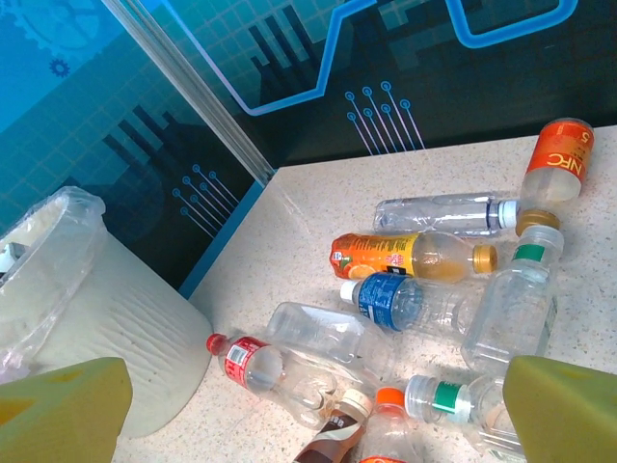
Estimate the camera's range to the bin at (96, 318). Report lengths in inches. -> 18.2
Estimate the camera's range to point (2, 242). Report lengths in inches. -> 22.6
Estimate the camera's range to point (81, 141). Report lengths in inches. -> 26.6
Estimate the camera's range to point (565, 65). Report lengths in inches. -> 18.1
